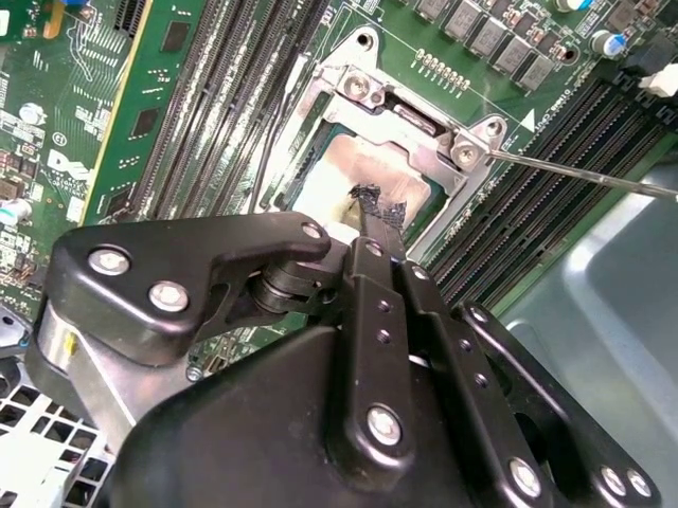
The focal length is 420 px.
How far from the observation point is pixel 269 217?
11.0 centimetres

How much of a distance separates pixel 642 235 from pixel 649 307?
3.1 centimetres

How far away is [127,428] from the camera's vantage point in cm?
6.2

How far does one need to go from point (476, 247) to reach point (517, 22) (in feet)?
0.276

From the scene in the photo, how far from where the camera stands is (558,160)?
0.157 metres

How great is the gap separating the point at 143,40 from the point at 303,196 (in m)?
0.072

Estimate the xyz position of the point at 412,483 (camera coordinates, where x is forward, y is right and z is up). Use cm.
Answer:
(6.4, 1.2, -3.5)

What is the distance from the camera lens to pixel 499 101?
0.485ft

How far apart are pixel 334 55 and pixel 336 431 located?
0.398 ft

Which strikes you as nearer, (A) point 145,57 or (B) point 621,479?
(B) point 621,479

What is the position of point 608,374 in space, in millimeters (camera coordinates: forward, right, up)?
(141, 92, -42)

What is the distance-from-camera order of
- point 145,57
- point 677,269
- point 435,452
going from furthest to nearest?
point 677,269 > point 145,57 > point 435,452

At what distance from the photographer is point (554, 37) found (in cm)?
13.7

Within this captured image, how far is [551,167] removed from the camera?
121 mm

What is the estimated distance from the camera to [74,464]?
0.743 feet

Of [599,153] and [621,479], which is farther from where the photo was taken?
[599,153]

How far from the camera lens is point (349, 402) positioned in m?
0.063

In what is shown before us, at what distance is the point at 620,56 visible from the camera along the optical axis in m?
0.135

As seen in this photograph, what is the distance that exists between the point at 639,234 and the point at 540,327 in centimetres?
5.2

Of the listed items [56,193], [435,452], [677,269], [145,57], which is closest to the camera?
[435,452]

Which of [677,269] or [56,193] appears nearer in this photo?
[677,269]

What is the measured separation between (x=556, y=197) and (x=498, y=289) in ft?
0.158

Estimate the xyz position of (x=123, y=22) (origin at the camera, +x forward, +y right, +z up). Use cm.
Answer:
(12.9, -6.6, 7.1)
